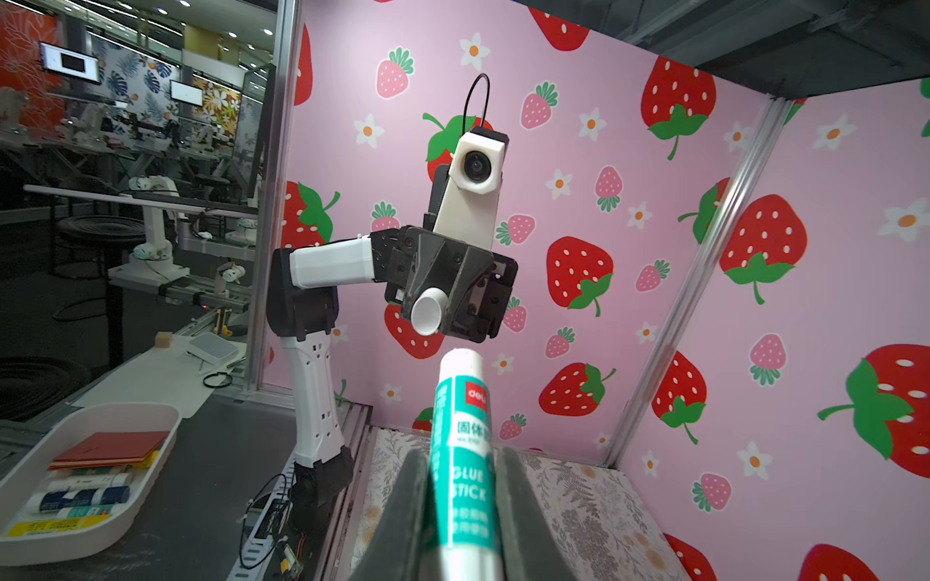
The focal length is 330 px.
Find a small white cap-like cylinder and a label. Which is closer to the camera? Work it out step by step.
Small white cap-like cylinder: pixel (427, 309), depth ≈ 19.8 cm
Label: pixel (460, 452), depth ≈ 8.0 cm
Compare the depths: 8.0 < 19.8
Closer: label
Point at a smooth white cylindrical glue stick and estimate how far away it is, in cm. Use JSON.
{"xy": [460, 531], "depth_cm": 6.5}
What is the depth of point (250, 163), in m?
0.617
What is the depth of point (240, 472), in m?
0.599
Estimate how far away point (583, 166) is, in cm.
71.9
